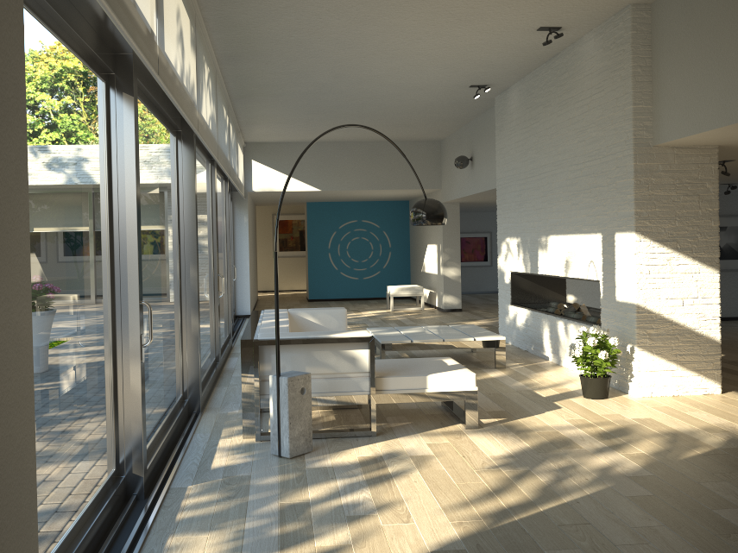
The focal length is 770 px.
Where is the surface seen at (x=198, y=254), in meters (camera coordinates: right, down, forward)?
(-1.38, -0.18, 6.19)

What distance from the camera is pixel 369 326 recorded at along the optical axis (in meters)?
11.6

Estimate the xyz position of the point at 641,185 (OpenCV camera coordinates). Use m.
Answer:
(2.11, -0.71, 5.98)

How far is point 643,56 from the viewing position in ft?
19.5

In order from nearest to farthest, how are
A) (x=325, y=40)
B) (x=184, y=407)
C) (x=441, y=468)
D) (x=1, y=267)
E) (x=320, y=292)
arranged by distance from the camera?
(x=1, y=267)
(x=441, y=468)
(x=184, y=407)
(x=325, y=40)
(x=320, y=292)

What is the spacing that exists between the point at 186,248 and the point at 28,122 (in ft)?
10.2

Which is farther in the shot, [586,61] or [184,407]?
[586,61]

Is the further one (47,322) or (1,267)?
(47,322)

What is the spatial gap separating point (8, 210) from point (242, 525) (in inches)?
83.7

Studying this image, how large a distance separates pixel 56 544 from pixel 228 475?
1.42 metres

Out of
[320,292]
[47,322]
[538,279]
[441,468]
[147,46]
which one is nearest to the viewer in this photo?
[47,322]

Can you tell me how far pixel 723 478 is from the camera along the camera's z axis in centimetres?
400

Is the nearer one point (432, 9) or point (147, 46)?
point (147, 46)

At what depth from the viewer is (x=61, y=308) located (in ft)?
9.49

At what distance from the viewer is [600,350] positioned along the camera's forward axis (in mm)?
6001

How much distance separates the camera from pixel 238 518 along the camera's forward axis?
3.50m

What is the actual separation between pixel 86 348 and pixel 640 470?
289cm

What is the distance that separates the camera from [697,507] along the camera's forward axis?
141 inches

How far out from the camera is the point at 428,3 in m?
5.74

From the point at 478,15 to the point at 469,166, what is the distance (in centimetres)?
558

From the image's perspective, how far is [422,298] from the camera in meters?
14.2

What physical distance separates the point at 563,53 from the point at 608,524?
5.15m

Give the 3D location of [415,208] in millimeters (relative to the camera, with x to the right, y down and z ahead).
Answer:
(341, -500, 5608)
